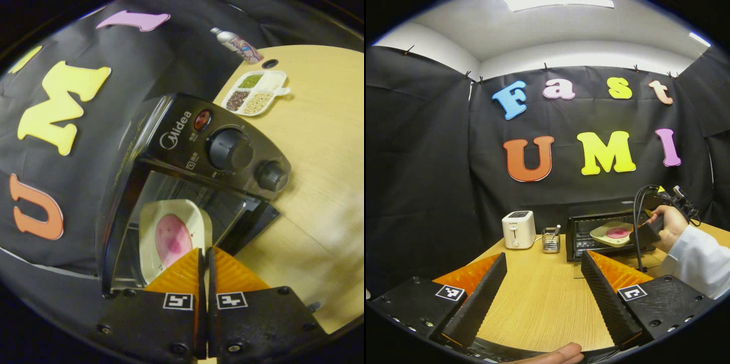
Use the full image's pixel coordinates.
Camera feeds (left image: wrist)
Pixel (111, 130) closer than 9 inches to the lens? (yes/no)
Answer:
no
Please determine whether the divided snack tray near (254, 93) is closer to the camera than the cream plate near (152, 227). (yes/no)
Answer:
no
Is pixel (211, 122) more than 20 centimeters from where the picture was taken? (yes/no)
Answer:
no
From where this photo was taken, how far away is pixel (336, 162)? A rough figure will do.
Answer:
Depth: 14 centimeters.
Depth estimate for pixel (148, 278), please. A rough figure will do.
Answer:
20 centimeters from the camera.
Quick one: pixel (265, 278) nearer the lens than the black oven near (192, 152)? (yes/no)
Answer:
no
